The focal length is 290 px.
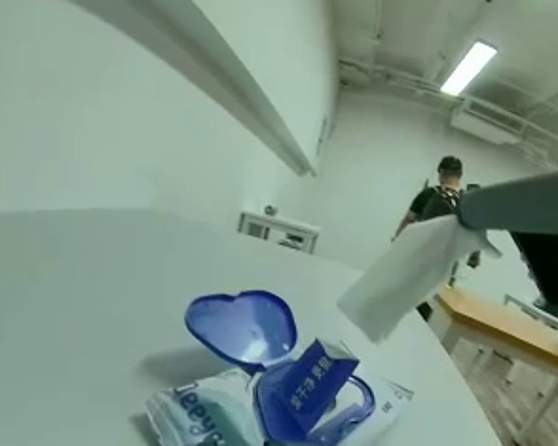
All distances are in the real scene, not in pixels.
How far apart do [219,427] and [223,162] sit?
161.4cm

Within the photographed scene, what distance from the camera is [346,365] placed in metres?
0.16

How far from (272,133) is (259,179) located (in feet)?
1.26

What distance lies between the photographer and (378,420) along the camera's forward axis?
0.577 feet

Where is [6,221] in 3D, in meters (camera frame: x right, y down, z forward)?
(-0.558, -0.042, 0.455)

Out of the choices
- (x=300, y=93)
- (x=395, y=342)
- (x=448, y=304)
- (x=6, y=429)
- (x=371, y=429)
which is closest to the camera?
(x=6, y=429)

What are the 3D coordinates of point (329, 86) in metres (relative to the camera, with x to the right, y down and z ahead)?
(0.623, -1.679, 3.550)

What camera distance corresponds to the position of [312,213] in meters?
4.40

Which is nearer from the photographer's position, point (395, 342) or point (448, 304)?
point (395, 342)

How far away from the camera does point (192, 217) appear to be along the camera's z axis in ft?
4.77

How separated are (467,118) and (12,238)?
4.78 metres

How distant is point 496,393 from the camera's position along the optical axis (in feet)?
6.65

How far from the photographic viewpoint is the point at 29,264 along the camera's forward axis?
0.982 ft

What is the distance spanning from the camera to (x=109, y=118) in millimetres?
793

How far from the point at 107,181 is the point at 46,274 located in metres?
0.64

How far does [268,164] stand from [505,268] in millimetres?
4064

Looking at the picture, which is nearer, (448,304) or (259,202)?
(448,304)

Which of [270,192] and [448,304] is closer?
[448,304]

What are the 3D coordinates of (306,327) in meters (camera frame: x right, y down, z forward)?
(0.039, 0.136, 0.363)

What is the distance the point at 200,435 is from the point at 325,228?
4320mm

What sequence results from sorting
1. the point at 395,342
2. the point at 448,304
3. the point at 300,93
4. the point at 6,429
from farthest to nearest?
the point at 300,93
the point at 448,304
the point at 395,342
the point at 6,429

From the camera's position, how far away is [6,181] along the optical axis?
1.658 ft

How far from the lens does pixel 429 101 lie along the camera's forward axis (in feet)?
13.97
